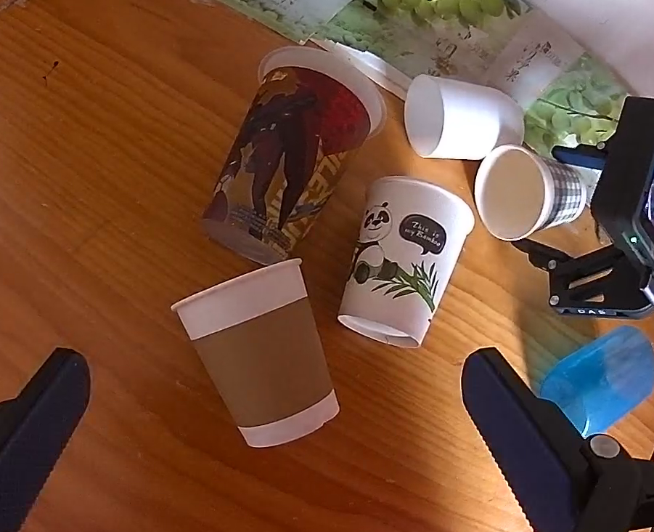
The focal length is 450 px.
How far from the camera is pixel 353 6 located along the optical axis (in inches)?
15.22

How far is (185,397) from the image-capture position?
238 mm

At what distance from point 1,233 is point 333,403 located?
225 millimetres

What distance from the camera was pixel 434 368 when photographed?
292mm

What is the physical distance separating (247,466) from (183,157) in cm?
20.1

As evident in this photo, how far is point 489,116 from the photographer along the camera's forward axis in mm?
313

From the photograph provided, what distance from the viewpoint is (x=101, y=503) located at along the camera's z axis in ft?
0.664

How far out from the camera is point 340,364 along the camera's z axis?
273 mm

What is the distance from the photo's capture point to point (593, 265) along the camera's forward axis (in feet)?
0.889

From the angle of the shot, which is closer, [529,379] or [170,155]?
[170,155]

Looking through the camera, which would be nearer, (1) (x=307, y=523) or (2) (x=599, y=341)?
(1) (x=307, y=523)

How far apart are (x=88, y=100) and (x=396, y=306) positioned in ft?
0.832

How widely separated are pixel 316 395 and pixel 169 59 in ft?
0.878

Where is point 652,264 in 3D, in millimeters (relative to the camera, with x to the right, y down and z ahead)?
(181, 4, 199)

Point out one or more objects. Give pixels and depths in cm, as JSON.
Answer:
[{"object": "tall printed cup", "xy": [287, 152], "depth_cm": 23.0}, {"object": "blue cup", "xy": [599, 384], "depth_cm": 27.1}, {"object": "panda cup", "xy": [401, 268], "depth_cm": 24.1}, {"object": "brown-sleeved cup", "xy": [262, 357], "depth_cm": 20.1}, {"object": "plain white cup", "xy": [458, 117], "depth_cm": 30.0}]

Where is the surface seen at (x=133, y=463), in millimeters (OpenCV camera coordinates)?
(-104, 114, 216)

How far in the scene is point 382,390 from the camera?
276 millimetres

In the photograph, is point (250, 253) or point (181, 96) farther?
point (181, 96)
